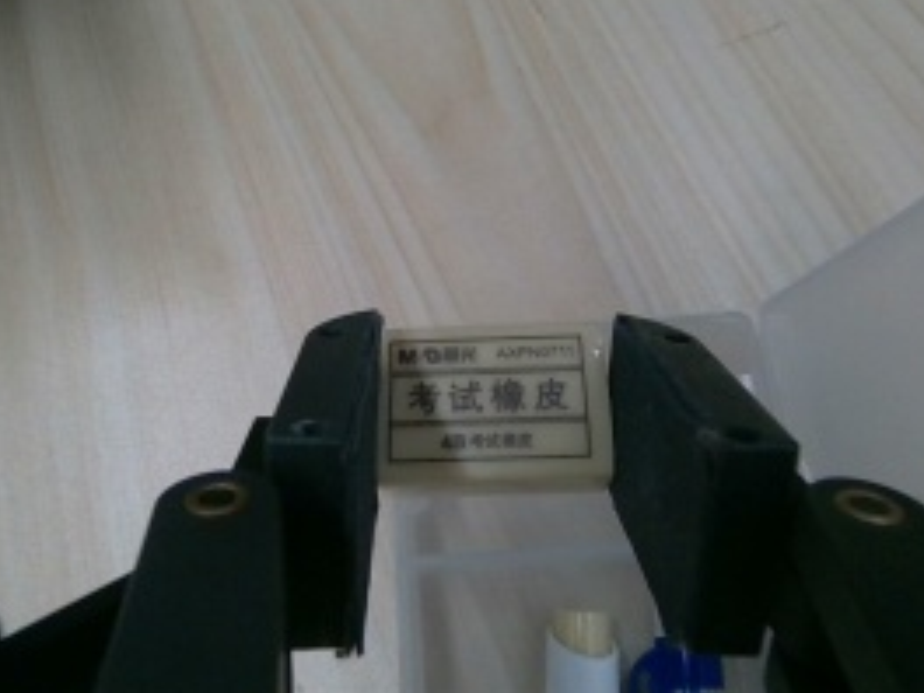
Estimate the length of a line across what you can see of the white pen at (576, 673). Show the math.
Actual size ≈ 1.3 cm
Opposite edges: (547, 673), (621, 673)
Size in the image = 621 - 547 = 74 px
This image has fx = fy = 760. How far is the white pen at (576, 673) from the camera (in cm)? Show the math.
Distance from the camera = focal length · actual size / size in the image = 760 · 1.3 / 74 = 13.4 cm
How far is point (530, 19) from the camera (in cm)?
20.7
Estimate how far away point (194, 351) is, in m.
0.175
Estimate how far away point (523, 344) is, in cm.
9.7
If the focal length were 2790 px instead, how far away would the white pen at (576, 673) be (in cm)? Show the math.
Distance from the camera = focal length · actual size / size in the image = 2790 · 1.3 / 74 = 49.0 cm
